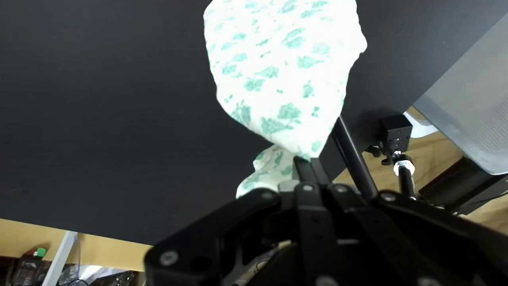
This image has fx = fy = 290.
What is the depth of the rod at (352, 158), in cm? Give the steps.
Actual span ≈ 2.0 cm
Endpoints: (344, 163), (361, 154)
Apparent span = √((361 − 344)² + (163 − 154)²) = 19 px
Depth = focal length × actual span ÷ apparent span = 290 × 2.0 ÷ 19 = 30.5 cm
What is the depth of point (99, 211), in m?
0.634
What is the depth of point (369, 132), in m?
0.553
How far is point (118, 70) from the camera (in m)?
0.424
